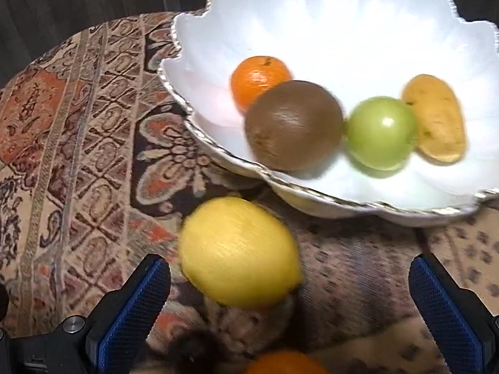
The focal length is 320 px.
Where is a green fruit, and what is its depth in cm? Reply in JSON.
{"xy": [381, 132], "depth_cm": 18.8}
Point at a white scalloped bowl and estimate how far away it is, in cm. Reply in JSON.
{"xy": [484, 98], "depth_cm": 23.1}
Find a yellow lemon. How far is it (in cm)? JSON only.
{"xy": [240, 258], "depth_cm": 14.0}
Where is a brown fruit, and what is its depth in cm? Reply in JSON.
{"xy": [294, 126], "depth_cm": 17.8}
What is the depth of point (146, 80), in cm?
27.9
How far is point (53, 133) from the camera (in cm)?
23.7
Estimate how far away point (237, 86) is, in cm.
21.9
